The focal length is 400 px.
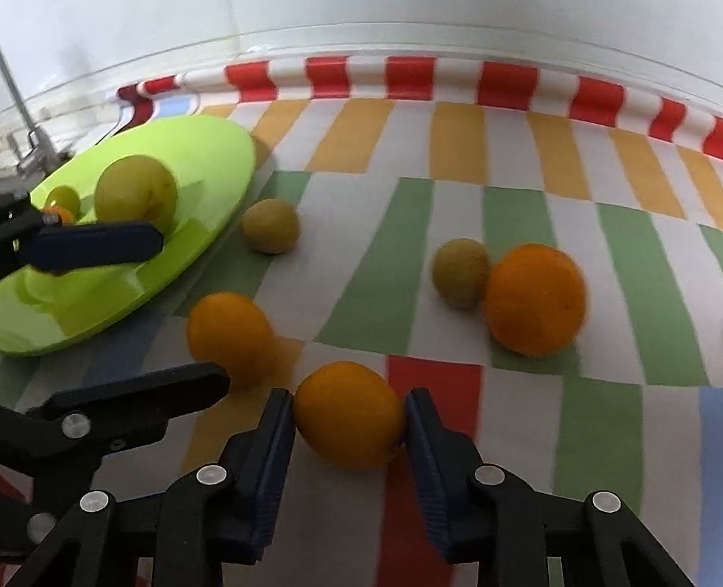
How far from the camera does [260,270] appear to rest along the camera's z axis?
7.38 inches

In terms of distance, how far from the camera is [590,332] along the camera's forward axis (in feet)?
0.49

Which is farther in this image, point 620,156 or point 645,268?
point 620,156

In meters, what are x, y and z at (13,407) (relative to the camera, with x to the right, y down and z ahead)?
(-0.179, 0.059, 0.143)

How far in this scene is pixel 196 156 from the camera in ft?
0.81

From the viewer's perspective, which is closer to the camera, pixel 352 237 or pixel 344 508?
pixel 344 508

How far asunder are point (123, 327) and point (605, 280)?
0.23 metres

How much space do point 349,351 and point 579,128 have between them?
249 mm

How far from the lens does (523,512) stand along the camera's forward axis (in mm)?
64

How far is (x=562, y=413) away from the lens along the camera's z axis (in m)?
0.13

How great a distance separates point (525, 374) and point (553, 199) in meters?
0.12

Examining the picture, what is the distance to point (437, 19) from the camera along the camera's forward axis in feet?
0.84

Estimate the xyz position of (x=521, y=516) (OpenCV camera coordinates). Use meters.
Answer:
(0.030, 0.042, 0.063)

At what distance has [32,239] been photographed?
0.11m

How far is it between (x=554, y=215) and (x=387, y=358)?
124mm

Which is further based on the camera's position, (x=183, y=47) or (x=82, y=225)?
(x=183, y=47)

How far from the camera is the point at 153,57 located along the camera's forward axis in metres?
0.31
